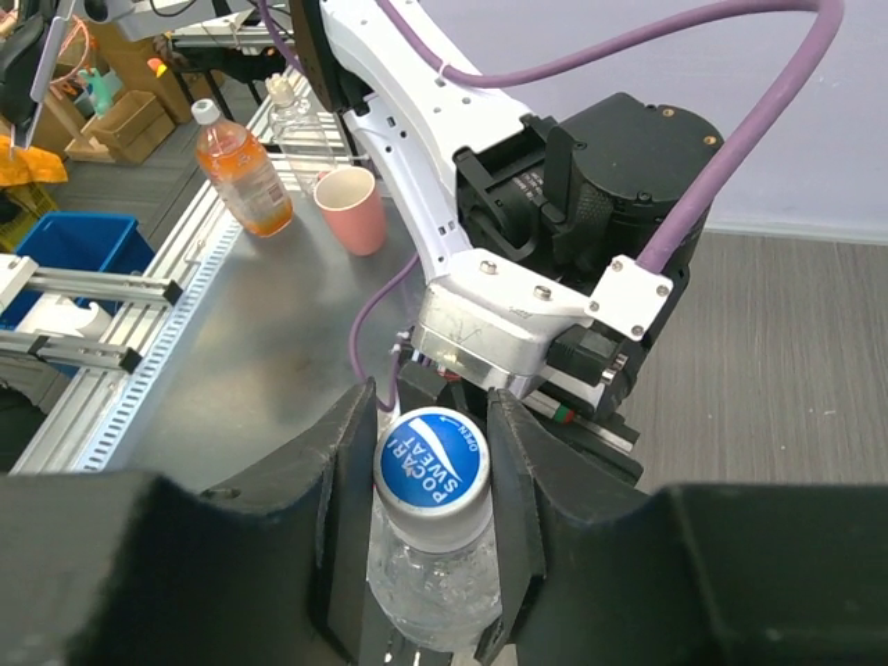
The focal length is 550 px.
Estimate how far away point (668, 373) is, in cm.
61.3
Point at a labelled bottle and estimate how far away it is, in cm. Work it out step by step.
Pixel: (232, 158)
Edge pixels: (196, 101), (279, 230)
Size in the image = √((279 - 196)² + (230 - 101)²) = 153 px
Real size ≈ 20.2 cm
Distance = focal length · real size / size in the image = 550 · 20.2 / 153 = 72.6 cm
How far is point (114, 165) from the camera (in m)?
2.359
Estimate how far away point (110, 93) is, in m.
2.340
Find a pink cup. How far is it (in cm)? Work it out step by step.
Pixel: (347, 193)
Edge pixels: (338, 170), (365, 256)
Size in the image = √((365 - 338)² + (256 - 170)²) = 90 px
Real size ≈ 12.1 cm
Distance = focal length · real size / size in the image = 550 · 12.1 / 90 = 73.9 cm
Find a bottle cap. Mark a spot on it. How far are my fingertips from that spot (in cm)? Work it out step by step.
Where the fingertips would meet: at (435, 398), depth ≈ 14.9 cm
Bottle cap: at (433, 454), depth ≈ 13.0 cm
Ahead = object depth - fingertip depth = 13.0 - 14.9 = -1.9 cm
Right of the fingertips ≈ 0.0 cm
Down from the fingertips ≈ 1.1 cm
Straight-line distance = √(ahead² + right² + down²) = √((-1.9)² + 0.0² + 1.1²) = 2.2 cm
